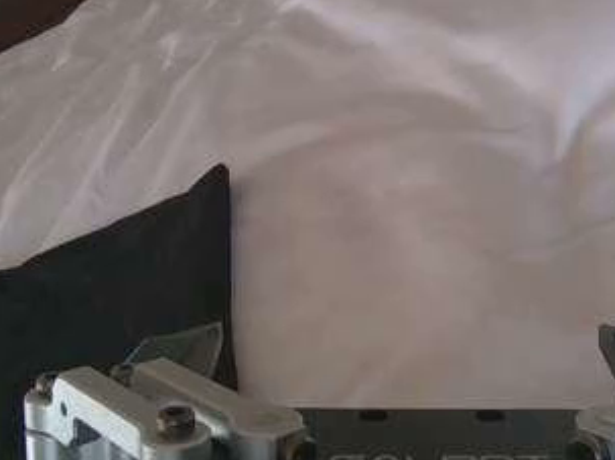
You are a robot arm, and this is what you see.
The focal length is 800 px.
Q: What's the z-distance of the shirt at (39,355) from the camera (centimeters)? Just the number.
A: 37.8
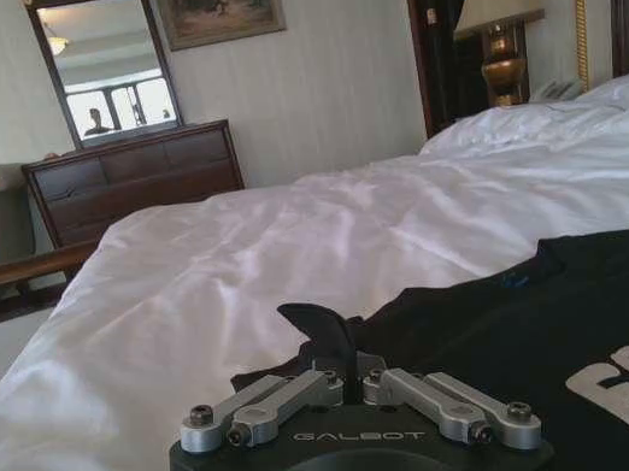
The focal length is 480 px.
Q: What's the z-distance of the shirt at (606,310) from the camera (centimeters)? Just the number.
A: 32.9
